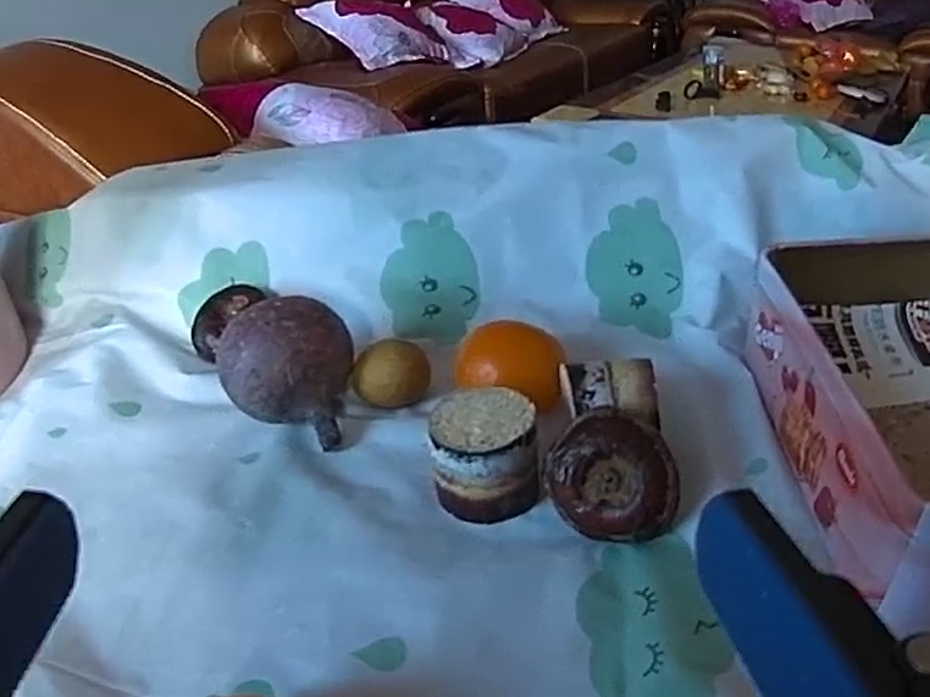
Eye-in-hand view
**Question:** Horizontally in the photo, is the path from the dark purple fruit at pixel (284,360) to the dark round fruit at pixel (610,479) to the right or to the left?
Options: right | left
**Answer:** right

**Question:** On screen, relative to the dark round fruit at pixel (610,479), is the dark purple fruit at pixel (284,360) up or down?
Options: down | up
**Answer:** up

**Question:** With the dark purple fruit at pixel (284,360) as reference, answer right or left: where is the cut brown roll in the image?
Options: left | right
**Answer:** right

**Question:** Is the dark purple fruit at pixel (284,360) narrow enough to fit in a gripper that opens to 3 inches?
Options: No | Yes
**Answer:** Yes

